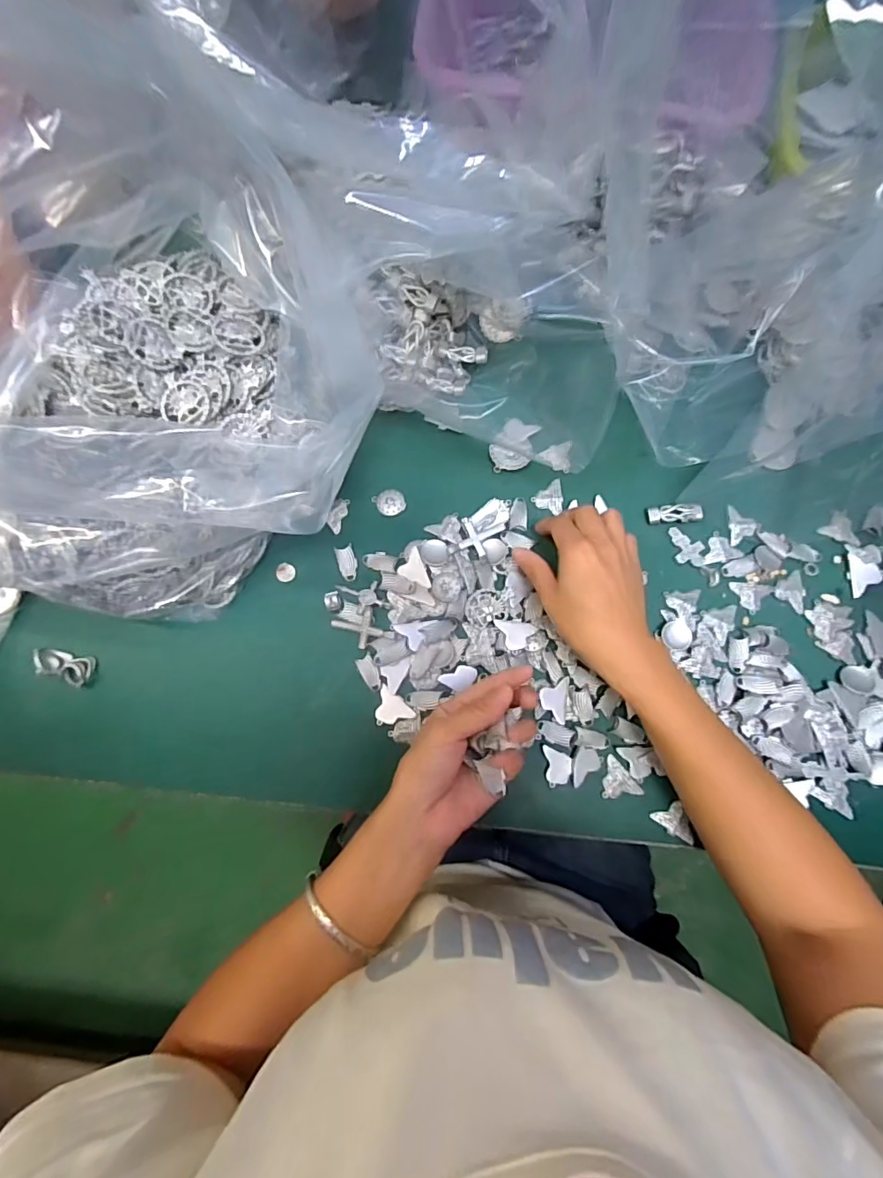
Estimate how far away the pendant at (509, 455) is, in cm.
44.3
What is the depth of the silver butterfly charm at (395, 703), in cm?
39.8
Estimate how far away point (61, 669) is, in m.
0.382
